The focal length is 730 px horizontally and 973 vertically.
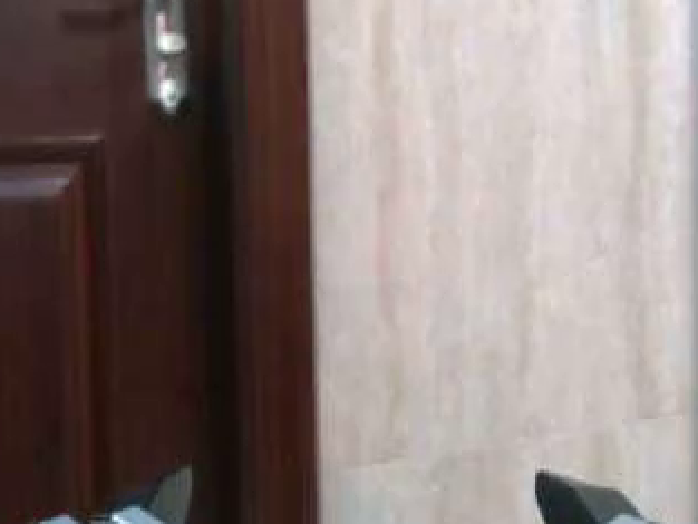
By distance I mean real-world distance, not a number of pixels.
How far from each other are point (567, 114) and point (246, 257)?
0.389m

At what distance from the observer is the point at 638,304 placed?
868 millimetres

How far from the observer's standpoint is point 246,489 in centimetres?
70.6

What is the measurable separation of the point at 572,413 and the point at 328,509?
297 millimetres

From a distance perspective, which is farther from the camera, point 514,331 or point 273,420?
point 514,331

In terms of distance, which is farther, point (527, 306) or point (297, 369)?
point (527, 306)

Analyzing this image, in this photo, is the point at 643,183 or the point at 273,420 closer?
the point at 273,420

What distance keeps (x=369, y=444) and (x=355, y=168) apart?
213 mm

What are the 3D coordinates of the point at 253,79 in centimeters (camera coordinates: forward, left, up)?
(68.6, 9.2, 13.1)

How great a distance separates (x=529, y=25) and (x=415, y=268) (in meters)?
0.244

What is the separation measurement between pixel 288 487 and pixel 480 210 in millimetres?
299

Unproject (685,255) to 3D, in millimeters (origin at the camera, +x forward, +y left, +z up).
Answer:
(892, -408, 7)

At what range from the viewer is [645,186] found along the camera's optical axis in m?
0.870

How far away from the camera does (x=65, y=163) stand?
28.68 inches

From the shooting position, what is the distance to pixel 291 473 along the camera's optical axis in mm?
702

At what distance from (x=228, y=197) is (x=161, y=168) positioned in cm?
8.9

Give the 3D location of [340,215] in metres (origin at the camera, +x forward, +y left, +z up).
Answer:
(0.732, 0.010, 0.037)

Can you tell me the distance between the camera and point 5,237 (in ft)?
2.330

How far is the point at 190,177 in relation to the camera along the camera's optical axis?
0.771m

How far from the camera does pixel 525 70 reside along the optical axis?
0.807 m

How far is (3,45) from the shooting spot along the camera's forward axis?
704mm
